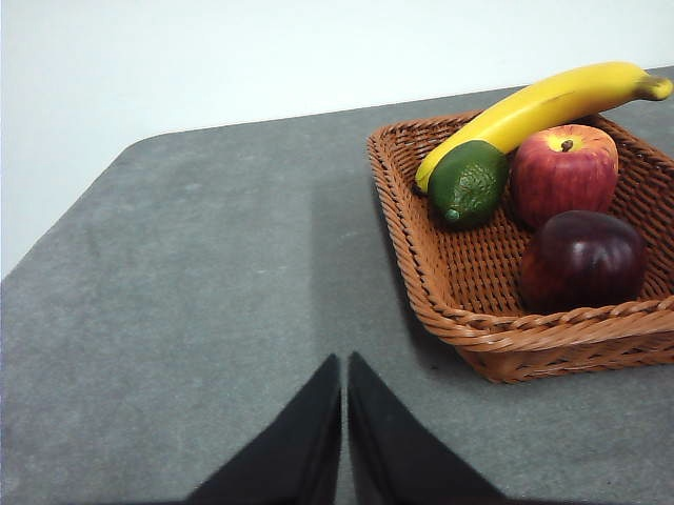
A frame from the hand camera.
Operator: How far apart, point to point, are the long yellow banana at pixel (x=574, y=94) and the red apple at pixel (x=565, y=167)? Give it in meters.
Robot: Close to 0.10 meters.
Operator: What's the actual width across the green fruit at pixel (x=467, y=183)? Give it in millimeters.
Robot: 53 millimeters or so.
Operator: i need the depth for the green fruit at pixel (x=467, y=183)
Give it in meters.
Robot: The green fruit at pixel (x=467, y=183) sits about 0.34 meters away.
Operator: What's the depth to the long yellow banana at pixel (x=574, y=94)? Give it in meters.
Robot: The long yellow banana at pixel (x=574, y=94) sits about 0.38 meters away.
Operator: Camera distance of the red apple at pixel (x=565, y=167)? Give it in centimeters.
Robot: Estimated at 31 centimeters.
